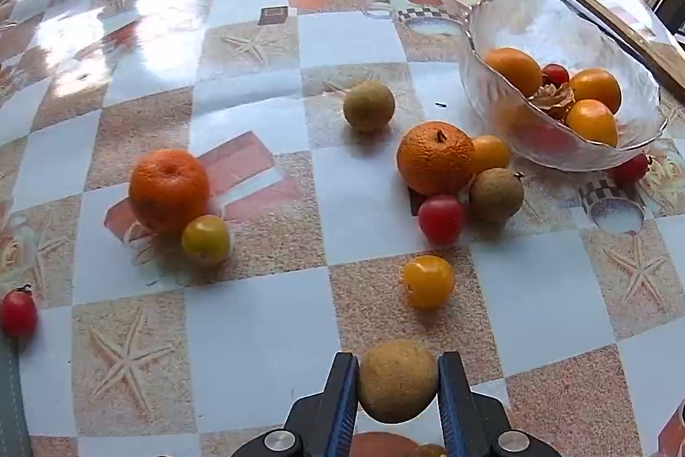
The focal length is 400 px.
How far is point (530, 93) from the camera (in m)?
0.206
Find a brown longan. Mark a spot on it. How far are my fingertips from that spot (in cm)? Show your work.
Where the fingertips would meet: pixel (397, 365), depth ≈ 13.1 cm
Brown longan: pixel (398, 380), depth ≈ 10.7 cm
Ahead = object depth − fingertip depth = 10.7 − 13.1 = -2.4 cm
Right of the fingertips ≈ 0.0 cm
Down from the fingertips ≈ -0.2 cm
Total distance = √(ahead² + right² + down²) = √((-2.4)² + 0.0² + (-0.2)²) = 2.4 cm
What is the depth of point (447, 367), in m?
0.109
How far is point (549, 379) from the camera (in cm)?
16.8
